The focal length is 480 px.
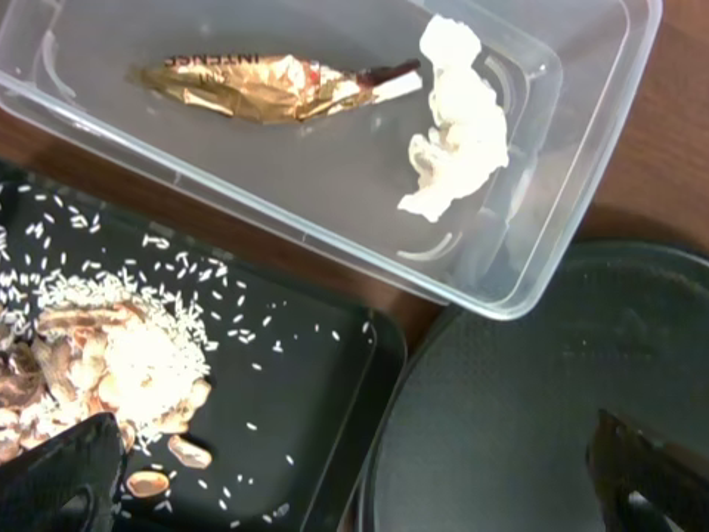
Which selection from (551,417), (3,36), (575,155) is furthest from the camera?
(551,417)

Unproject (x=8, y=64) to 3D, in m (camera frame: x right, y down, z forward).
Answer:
(-0.199, -0.116, 0.275)

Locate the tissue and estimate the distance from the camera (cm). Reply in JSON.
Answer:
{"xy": [455, 124], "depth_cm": 27.4}

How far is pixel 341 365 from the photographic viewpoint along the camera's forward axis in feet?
1.032

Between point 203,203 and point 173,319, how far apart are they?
0.075 meters

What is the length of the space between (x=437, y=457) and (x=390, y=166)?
0.199m

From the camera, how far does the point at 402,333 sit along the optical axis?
308mm

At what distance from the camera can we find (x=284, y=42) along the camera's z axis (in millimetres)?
306

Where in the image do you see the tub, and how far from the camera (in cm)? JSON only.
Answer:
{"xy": [566, 222], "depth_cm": 22.6}

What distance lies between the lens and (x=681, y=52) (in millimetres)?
355

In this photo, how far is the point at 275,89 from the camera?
28.0cm

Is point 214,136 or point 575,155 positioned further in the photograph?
point 214,136

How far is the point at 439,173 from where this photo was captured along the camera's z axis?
28.8 centimetres

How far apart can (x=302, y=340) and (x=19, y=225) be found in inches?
7.14

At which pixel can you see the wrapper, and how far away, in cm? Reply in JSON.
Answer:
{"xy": [257, 86], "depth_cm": 27.9}

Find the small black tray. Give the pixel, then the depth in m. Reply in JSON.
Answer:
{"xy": [331, 340], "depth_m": 0.313}

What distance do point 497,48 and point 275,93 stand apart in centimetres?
15.6

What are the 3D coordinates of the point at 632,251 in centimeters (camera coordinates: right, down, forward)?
(19.5, -1.0, 33.1)

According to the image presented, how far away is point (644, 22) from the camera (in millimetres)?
235

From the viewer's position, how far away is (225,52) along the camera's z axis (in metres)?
0.301

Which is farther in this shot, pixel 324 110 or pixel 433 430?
pixel 433 430
